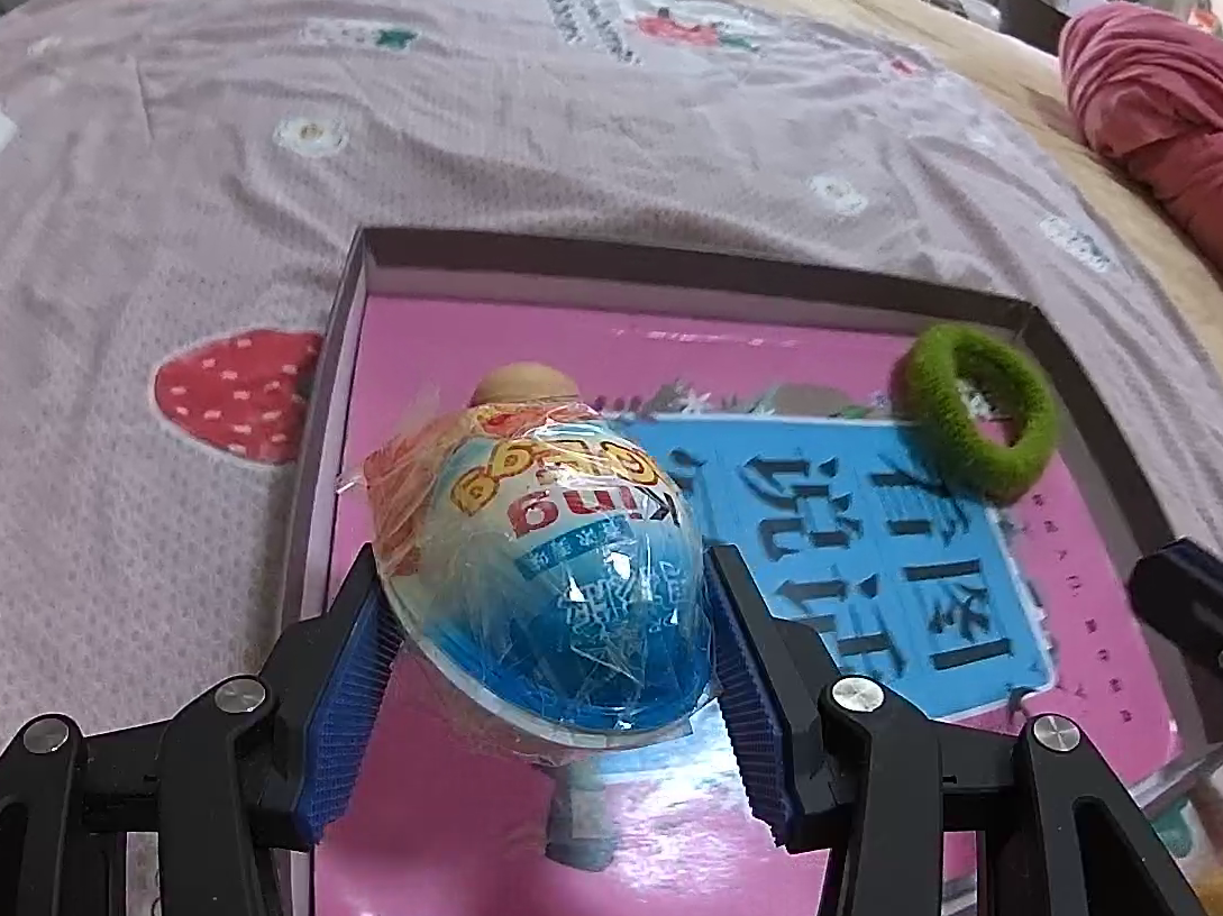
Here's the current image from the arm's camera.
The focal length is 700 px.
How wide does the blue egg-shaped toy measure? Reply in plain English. Roughly 4.5 cm.
